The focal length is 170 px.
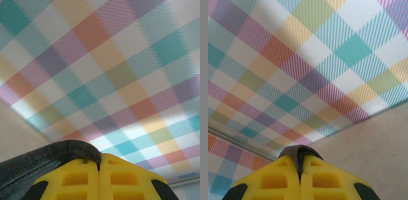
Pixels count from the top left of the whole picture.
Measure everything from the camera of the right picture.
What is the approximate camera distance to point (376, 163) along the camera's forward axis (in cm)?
60.9

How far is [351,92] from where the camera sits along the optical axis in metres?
0.666

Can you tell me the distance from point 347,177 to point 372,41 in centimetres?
52.8

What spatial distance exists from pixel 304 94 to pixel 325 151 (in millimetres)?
325

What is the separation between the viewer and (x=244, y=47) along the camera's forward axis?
561mm

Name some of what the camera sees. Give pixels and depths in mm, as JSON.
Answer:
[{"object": "cloth", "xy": [296, 151], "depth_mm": 86}]

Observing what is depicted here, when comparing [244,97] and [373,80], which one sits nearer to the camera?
[373,80]

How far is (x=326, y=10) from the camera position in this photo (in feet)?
1.529

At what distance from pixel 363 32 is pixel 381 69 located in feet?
0.500

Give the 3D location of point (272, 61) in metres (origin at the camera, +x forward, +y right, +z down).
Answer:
(0.593, -0.126, -0.136)

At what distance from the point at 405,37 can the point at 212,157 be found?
99.3 cm

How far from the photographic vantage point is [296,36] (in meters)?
0.521

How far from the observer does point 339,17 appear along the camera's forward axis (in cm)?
47.7

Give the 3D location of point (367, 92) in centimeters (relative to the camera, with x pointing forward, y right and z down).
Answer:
(65.9, 22.5, -2.9)

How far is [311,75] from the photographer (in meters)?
0.622

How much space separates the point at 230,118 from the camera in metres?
0.855

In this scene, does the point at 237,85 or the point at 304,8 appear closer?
the point at 304,8
